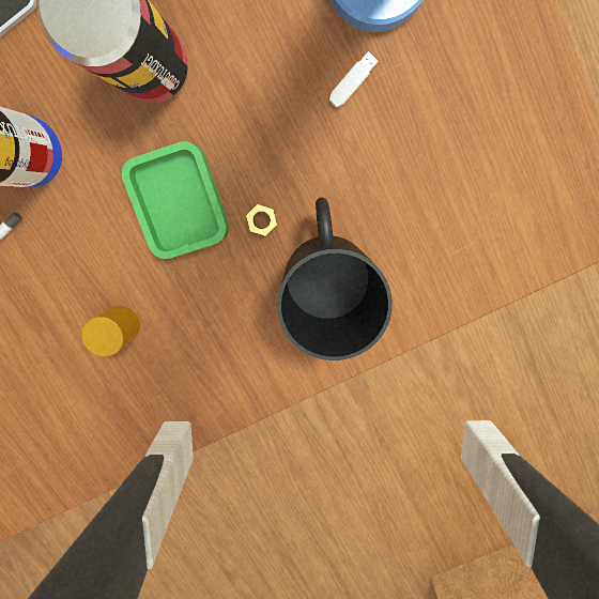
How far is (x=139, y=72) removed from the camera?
1.033 feet

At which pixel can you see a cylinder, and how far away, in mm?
(110, 331), 403 mm

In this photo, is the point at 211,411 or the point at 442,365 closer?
the point at 211,411

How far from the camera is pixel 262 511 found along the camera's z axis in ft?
4.27

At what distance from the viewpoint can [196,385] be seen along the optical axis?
462 mm

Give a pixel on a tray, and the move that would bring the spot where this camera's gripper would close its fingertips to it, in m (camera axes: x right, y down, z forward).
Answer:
(175, 199), offset (-0.126, -0.138, 0.281)

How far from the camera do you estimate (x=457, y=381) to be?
1.20 meters

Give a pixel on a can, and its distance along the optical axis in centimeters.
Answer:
(118,44), 27.7 centimeters

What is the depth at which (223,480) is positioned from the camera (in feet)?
4.20

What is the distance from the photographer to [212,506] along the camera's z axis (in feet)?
4.26

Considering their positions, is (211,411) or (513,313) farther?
(513,313)

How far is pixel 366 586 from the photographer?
1.36 metres

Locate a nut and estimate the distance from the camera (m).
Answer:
[255, 226], 0.409 m

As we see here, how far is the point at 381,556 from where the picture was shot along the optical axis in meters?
1.33

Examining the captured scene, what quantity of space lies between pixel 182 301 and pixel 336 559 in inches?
48.03

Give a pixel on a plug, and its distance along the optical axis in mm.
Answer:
(352, 80), 383 mm

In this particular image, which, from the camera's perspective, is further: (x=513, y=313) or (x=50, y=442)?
(x=513, y=313)

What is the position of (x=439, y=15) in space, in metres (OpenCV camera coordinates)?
(0.121, -0.246, 0.379)

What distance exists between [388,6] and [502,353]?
40.11 inches

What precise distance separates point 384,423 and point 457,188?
36.93 inches

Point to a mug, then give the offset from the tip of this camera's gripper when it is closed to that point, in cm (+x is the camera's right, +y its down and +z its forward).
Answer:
(333, 295), offset (2.5, -4.7, 29.9)

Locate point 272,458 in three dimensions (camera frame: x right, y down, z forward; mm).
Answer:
(-79, 458, 1260)

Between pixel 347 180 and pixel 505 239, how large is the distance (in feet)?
0.54
